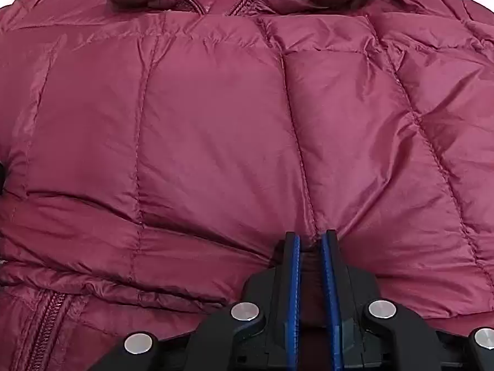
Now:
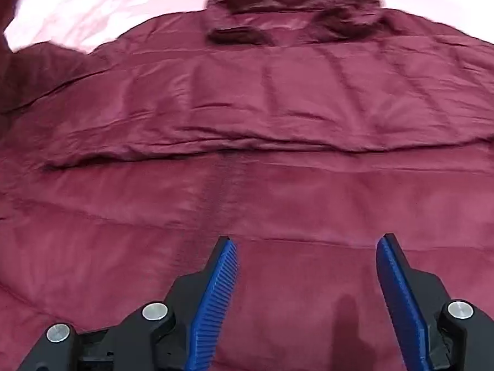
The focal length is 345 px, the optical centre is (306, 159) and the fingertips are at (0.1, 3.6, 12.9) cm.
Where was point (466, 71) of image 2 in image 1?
out of view
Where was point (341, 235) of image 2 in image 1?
out of view
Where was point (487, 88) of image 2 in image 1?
out of view
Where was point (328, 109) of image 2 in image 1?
[240, 204]
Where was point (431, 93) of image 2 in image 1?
[462, 172]
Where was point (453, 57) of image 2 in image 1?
out of view
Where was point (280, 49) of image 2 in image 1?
[199, 21]
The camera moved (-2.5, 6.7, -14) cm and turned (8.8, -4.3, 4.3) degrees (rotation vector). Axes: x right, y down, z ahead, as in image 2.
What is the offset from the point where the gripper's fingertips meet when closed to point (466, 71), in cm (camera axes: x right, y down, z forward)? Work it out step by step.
In image 1: out of view, so can't triangulate
Estimated depth ≈ 27.7 cm
Right of the camera ≈ 14.2 cm
Down from the camera ≈ -7.9 cm
Offset = (right, down, depth) - fingertips = (14.2, -7.9, 27.7) - (0.1, 3.6, 12.9) = (14.1, -11.5, 14.8) cm
Between the fingers? no
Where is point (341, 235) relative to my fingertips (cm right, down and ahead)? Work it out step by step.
In image 1: out of view, so can't triangulate
Estimated depth ≈ 17.0 cm
Right of the camera = (x - centre x) · depth / focal length = (341 - 306) · 17.0 / 345 = 1.7 cm
Down from the camera = (y - centre y) · depth / focal length = (235 - 159) · 17.0 / 345 = 3.7 cm
Offset = (right, down, depth) - fingertips = (1.7, 3.7, 17.0) - (0.1, 3.6, 12.9) = (1.6, 0.1, 4.1) cm
Between the fingers? no
